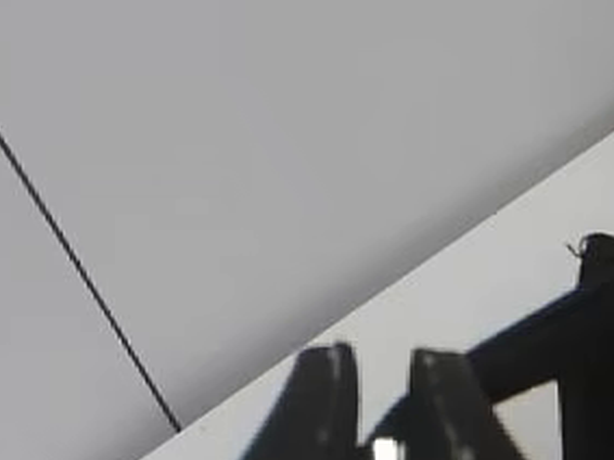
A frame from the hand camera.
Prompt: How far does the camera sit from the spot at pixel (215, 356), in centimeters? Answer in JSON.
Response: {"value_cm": 47.9}

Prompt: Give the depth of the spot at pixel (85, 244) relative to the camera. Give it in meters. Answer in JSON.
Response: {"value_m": 0.425}

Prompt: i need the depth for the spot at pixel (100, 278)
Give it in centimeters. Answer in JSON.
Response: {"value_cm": 43.4}

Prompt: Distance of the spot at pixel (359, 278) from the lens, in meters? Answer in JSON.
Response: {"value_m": 0.502}

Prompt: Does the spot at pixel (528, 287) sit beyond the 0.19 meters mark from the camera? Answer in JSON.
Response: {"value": true}

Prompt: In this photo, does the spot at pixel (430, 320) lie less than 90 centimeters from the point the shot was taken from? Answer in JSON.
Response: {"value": true}

